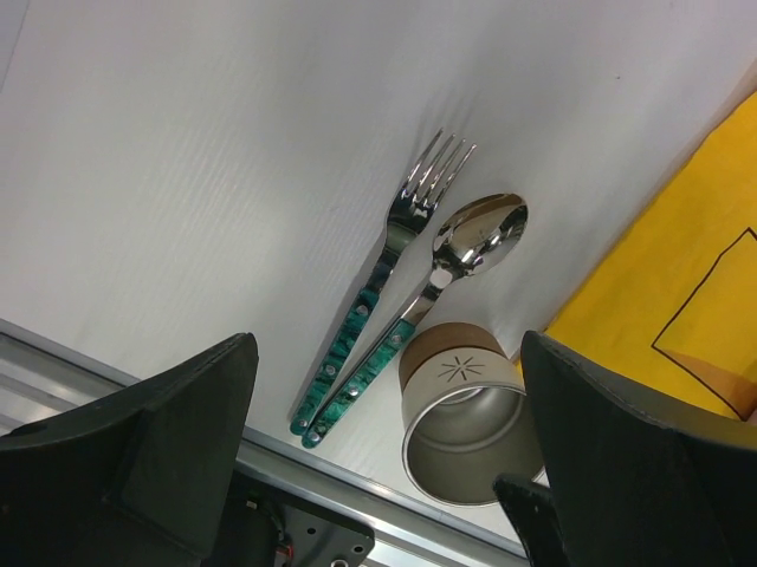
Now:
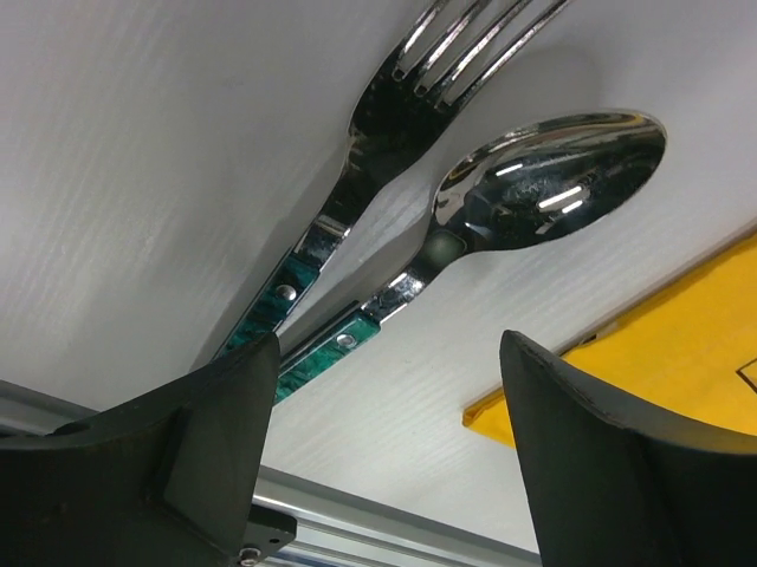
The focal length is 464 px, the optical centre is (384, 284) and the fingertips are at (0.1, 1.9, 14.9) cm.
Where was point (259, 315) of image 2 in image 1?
[348, 328]
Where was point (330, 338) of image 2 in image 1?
[387, 339]
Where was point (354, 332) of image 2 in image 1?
[400, 333]
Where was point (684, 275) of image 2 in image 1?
[587, 276]
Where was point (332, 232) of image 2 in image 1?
[384, 271]
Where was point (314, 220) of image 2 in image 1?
[374, 266]
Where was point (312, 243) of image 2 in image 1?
[374, 279]
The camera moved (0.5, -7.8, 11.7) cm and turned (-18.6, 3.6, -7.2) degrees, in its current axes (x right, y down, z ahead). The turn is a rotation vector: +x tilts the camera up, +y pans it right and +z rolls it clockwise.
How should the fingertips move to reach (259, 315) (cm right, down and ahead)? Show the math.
Same point in image 1: (348, 328)
Lens distortion: small
Without the rotation = (348, 328) rotated by (18.6, -3.6, 7.2) degrees = (321, 168)
Parallax in y = 168 − 315 = -147 px
Pixels from centre = 168 − 284 = -116 px
Depth = (focal length × move down − pixels from centre × move ahead) ÷ parallax = (464 × (-7.8) − (-116) × 11.7) ÷ (-147) = (-3619.2 − (-1357.2)) ÷ (-147) = -2262 ÷ (-147) = 15.4 cm
Right of the camera = (x − centre x) × depth ÷ focal length = (259 − 384) × 15.4 ÷ 464 = -4.1 cm
Down from the camera = (y − centre y) × depth ÷ focal length = (315 − 284) × 15.4 ÷ 464 = 1.0 cm
From the fingertips = (right, down, depth) − fingertips = (-4.1, 1.0, 15.4) − (0.1, 1.9, 14.9) = (-4.2, -0.9, 0.5) cm
Between the fingers? maybe
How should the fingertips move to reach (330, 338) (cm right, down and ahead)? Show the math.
Same point in image 1: (387, 339)
Lens distortion: small
Without the rotation = (387, 339) rotated by (18.6, -3.6, 7.2) degrees = (360, 185)
Parallax in y = 185 − 338 = -153 px
Pixels from centre = 185 − 284 = -99 px
Depth = (focal length × move down − pixels from centre × move ahead) ÷ parallax = (464 × (-7.8) − (-99) × 11.7) ÷ (-153) = (-3619.2 − (-1158.3)) ÷ (-153) = -2460.9 ÷ (-153) = 16.1 cm
Right of the camera = (x − centre x) × depth ÷ focal length = (330 − 384) × 16.1 ÷ 464 = -1.9 cm
Down from the camera = (y − centre y) × depth ÷ focal length = (338 − 284) × 16.1 ÷ 464 = 1.9 cm
From the fingertips = (right, down, depth) − fingertips = (-1.9, 1.9, 16.1) − (0.1, 1.9, 14.9) = (-2.0, 0.0, 1.2) cm
Between the fingers? maybe
